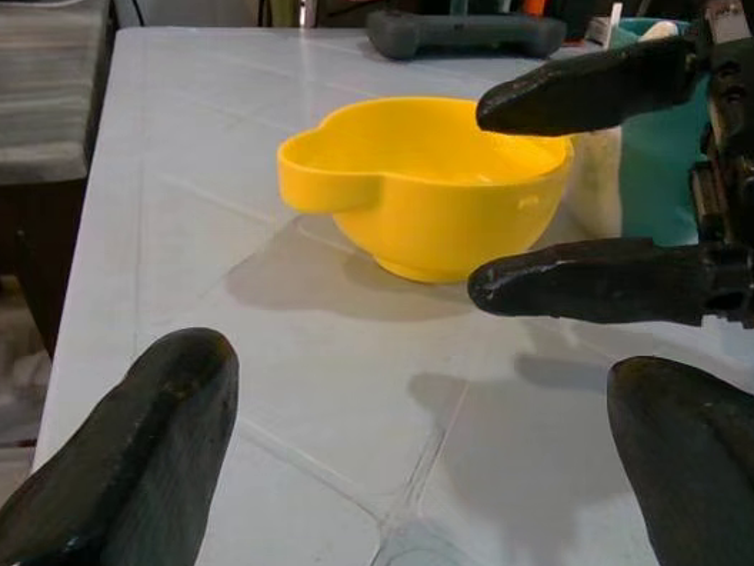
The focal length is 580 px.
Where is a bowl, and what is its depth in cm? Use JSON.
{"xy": [440, 196], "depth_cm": 20.7}
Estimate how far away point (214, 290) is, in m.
0.24
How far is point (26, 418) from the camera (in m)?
0.77
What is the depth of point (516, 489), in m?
0.17
